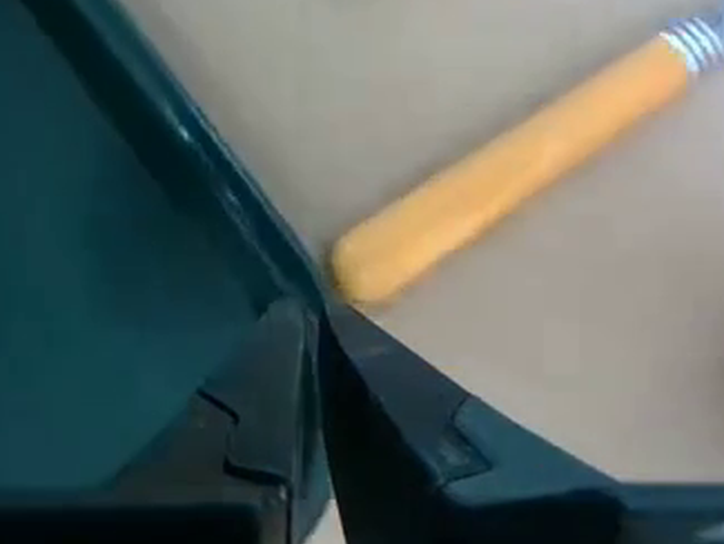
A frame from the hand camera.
Is the camera more than 120 mm away from the surface at (433, 21)?
Answer: Yes
quick q: the surface at (206, 284) under 92 mm from the cam?
Answer: No
What's the camera depth reading for the surface at (94, 61)?
Answer: 164 mm
